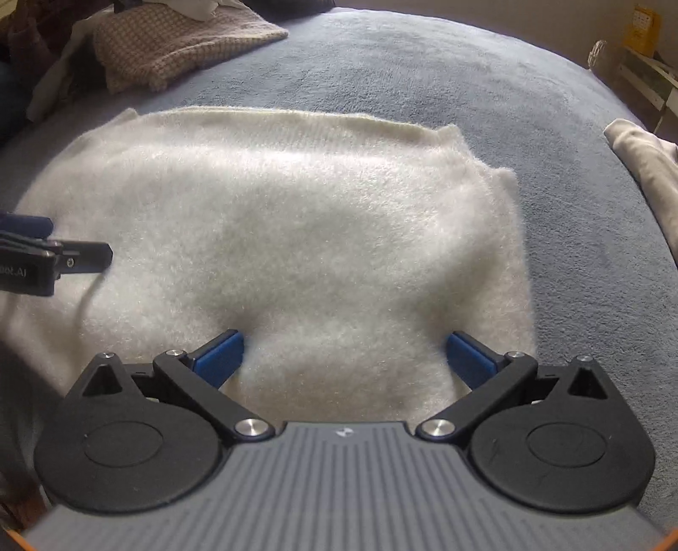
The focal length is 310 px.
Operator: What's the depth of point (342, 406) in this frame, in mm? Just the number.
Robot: 126
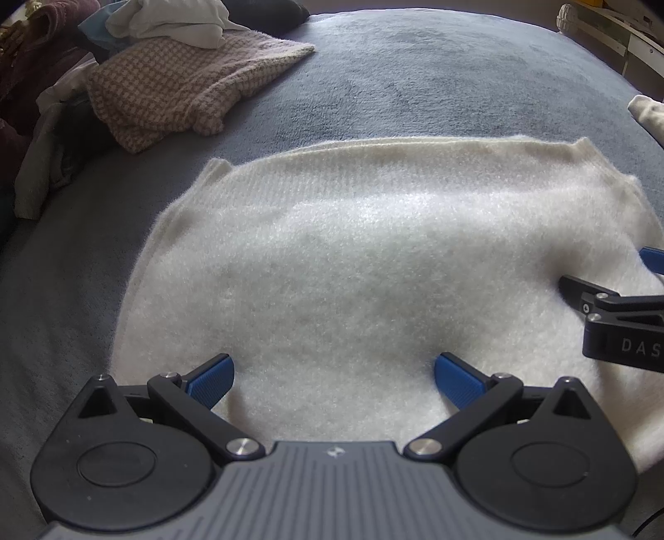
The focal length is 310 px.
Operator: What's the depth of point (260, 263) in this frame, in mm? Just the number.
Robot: 177
